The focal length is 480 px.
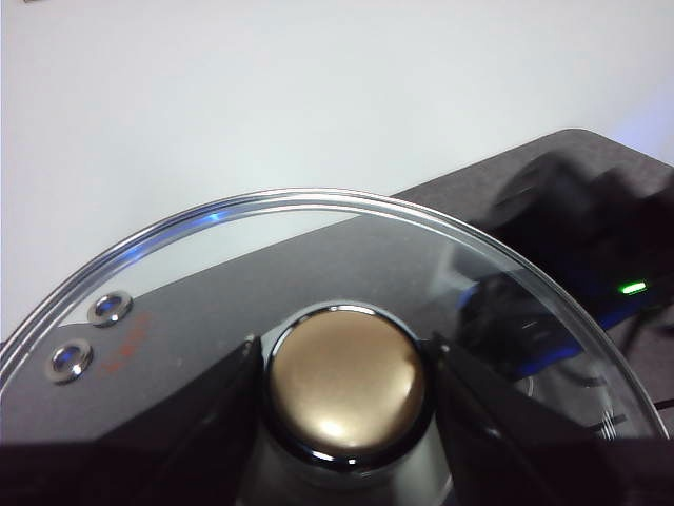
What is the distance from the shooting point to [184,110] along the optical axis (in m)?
0.722

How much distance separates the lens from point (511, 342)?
0.194 m

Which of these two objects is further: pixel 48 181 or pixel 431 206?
pixel 431 206

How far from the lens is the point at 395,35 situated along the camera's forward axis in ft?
2.671

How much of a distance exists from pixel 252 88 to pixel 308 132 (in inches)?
4.99

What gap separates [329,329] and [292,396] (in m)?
0.019

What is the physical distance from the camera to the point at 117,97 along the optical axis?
0.672 meters

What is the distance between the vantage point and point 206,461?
0.087m

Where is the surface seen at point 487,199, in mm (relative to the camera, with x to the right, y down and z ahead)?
(294, -112, 993)

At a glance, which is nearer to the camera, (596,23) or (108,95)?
(108,95)

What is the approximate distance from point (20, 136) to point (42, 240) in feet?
0.533

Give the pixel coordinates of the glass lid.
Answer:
[264, 254]

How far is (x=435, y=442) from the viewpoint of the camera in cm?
11.7

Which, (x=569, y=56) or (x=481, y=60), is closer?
(x=481, y=60)

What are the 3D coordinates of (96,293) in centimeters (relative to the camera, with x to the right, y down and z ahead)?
(-10.1, 1.6, 19.6)

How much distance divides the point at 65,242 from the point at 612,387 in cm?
78.1

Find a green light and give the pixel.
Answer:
(629, 286)

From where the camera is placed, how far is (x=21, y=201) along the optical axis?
26.94 inches

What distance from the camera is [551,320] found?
19.2 centimetres
